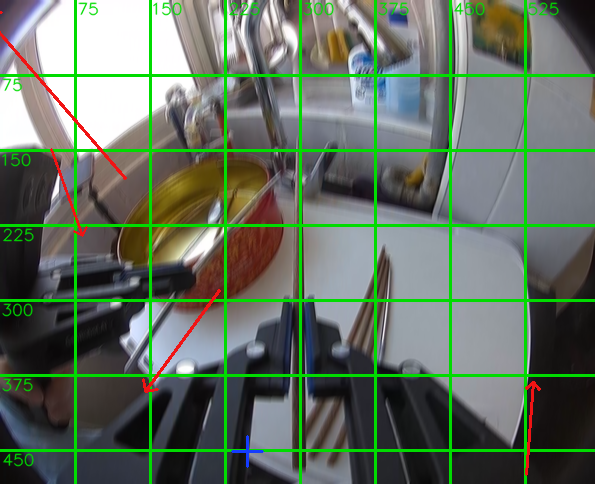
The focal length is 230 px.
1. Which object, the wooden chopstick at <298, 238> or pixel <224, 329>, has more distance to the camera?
Pixel <224, 329>
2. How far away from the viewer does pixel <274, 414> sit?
184 millimetres
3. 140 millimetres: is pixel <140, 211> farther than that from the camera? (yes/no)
Yes
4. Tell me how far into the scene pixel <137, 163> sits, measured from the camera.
500 millimetres
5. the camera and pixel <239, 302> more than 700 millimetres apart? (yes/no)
No
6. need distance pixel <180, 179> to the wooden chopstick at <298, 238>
359 millimetres
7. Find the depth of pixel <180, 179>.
396 millimetres
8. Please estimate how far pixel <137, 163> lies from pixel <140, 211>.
292 millimetres
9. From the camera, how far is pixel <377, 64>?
180 millimetres
